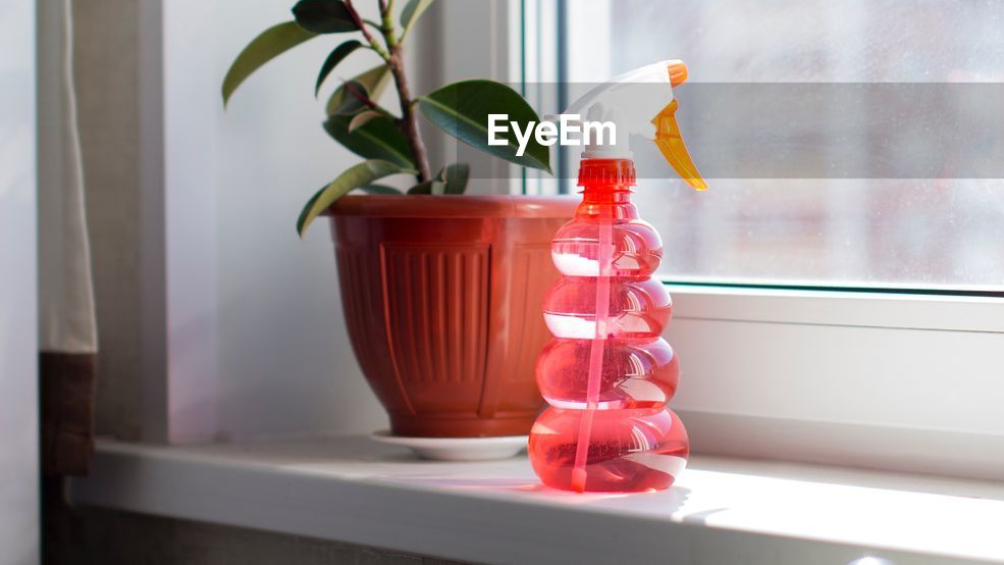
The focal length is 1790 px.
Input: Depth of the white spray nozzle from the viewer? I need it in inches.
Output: 39.1
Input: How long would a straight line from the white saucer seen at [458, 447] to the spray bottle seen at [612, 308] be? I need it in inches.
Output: 6.2
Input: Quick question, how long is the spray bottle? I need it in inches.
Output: 8.8
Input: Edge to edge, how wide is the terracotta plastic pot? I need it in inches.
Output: 5.6
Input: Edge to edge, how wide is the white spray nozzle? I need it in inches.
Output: 3.2
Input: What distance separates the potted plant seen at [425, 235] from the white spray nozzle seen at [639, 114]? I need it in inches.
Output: 5.9
